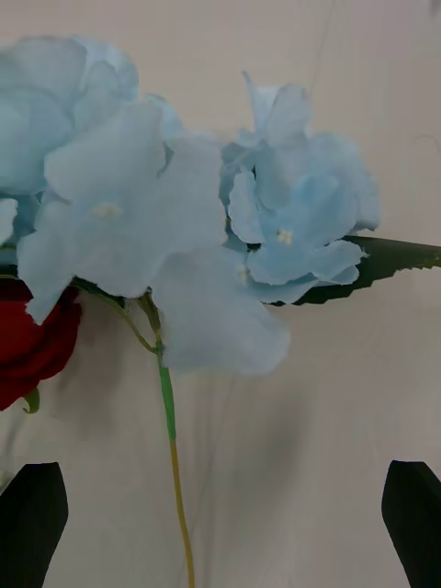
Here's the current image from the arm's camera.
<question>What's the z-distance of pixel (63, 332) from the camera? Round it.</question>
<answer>17cm</answer>
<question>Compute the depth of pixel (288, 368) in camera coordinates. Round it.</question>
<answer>17cm</answer>
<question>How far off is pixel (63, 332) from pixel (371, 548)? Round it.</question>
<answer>17cm</answer>
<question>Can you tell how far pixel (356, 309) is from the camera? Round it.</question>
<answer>16cm</answer>
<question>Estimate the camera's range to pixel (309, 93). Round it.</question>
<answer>17cm</answer>
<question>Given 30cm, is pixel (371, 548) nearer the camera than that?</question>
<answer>Yep</answer>
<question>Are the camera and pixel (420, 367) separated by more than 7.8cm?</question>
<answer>Yep</answer>
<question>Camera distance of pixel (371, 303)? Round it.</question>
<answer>16cm</answer>
